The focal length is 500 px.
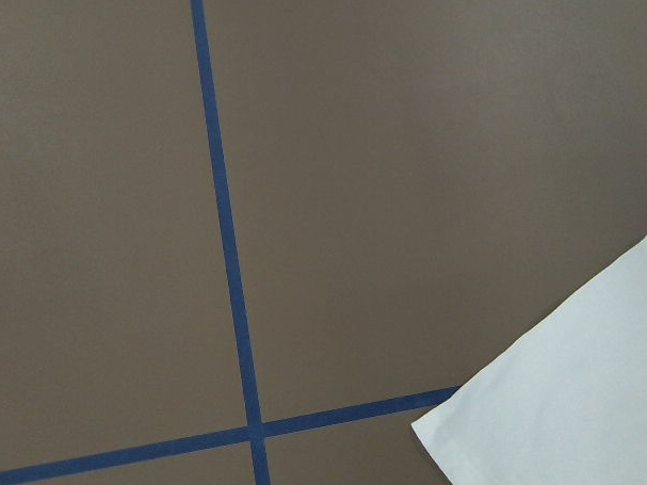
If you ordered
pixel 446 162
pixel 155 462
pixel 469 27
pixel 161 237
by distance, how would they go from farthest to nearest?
pixel 469 27
pixel 446 162
pixel 161 237
pixel 155 462

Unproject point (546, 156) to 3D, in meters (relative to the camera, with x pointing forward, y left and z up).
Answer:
(0.402, -0.181, 0.070)

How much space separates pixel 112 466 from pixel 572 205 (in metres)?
0.392

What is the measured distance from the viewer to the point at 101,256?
36.7 centimetres

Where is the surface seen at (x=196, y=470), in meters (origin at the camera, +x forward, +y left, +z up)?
(0.338, 0.087, -0.157)

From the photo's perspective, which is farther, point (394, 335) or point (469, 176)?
point (469, 176)

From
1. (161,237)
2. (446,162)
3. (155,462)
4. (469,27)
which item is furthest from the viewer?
(469,27)

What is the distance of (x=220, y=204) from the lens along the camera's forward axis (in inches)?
14.94

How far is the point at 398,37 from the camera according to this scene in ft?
1.370

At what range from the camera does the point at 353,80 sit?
407mm

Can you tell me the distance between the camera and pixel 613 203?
1.299 ft

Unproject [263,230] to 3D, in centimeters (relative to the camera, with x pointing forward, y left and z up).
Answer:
(37.7, 4.5, 0.9)

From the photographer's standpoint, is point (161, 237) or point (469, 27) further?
point (469, 27)

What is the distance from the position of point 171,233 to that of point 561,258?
0.300 m

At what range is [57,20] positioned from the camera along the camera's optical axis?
0.406 m

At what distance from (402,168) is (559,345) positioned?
178mm

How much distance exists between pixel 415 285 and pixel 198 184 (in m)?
0.182

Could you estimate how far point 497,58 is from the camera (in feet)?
1.372

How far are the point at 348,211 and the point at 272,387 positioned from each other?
5.60 inches

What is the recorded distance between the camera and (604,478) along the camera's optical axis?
34.9 cm

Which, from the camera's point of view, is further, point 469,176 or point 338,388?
point 469,176

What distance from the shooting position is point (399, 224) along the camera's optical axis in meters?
0.383

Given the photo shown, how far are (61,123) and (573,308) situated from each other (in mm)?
419
